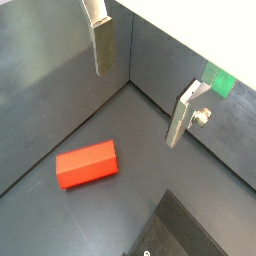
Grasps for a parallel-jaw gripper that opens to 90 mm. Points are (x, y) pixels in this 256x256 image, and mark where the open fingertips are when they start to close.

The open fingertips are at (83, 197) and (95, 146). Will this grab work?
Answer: Yes

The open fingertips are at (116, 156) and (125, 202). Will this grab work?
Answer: No

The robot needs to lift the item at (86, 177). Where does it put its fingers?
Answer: [[68, 207], [77, 148]]

